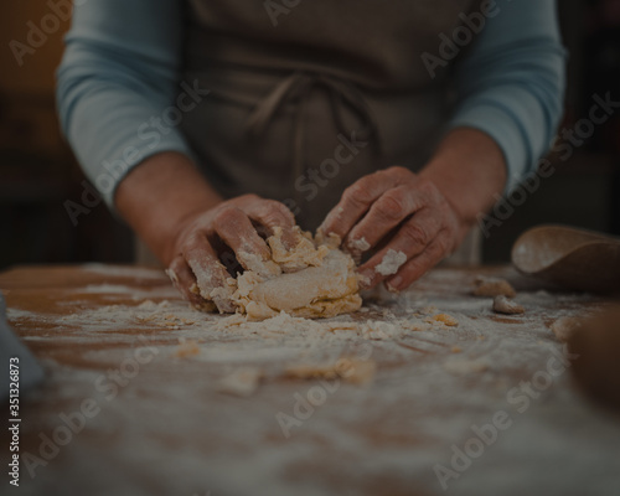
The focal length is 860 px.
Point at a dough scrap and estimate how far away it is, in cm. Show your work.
Pixel: (299, 282)
Edge pixels: (225, 290), (354, 272)
Apparent size = √((354 - 225)² + (290 - 272)²) = 130 px
Actual size ≈ 12.0 cm
Distance = focal length · actual size / apparent size = 860 · 12.0 / 130 = 79.4 cm
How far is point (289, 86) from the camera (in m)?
1.01
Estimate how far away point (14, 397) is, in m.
0.59
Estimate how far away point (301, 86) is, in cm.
101.9
